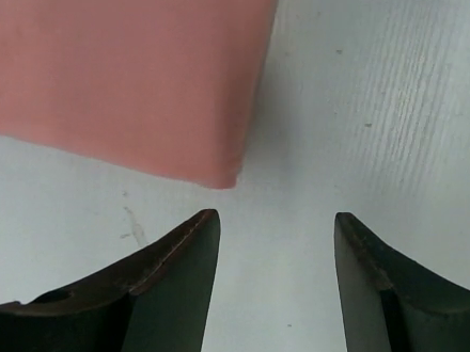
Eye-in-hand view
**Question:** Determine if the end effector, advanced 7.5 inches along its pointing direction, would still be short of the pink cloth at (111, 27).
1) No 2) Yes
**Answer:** 1

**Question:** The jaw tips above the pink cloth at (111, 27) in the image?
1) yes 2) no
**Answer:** 2

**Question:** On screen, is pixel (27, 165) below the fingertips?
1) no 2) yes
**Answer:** 1

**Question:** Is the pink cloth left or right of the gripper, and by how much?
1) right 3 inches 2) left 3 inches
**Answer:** 2

